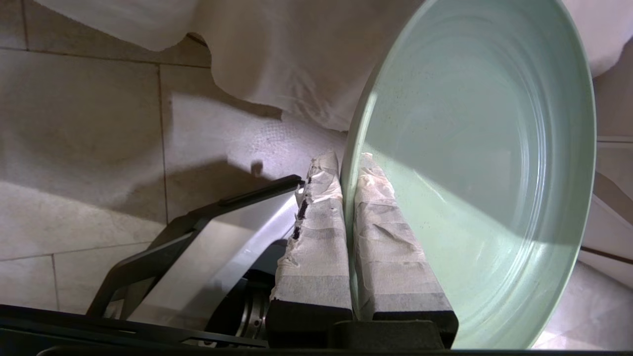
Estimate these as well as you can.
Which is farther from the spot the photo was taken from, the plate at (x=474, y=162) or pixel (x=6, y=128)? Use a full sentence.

From the camera's viewpoint, the farther of the plate at (x=474, y=162) and pixel (x=6, y=128) is pixel (x=6, y=128).

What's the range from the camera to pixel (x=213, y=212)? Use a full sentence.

In this image, the depth of pixel (x=213, y=212) is roughly 17.3 in.

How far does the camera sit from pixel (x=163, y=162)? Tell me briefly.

The range from the camera to pixel (x=163, y=162) is 23.7 in.

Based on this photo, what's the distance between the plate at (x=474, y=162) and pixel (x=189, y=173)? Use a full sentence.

In the real scene, the plate at (x=474, y=162) and pixel (x=189, y=173) are separated by 21.9 in, point to point.

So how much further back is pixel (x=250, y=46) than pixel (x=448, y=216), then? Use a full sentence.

From the camera, pixel (x=250, y=46) is more distant than pixel (x=448, y=216) by 6.1 in.

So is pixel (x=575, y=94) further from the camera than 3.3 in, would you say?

Yes

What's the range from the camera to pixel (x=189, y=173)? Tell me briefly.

The distance between the lens and pixel (x=189, y=173) is 24.6 in.

